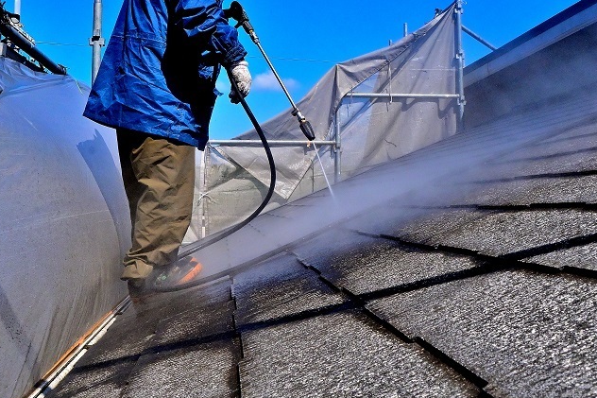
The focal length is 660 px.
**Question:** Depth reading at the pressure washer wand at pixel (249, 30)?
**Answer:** 309 centimeters

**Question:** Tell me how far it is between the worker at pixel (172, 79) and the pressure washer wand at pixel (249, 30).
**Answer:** 74 centimeters

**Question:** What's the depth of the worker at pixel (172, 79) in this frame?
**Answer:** 244 centimeters

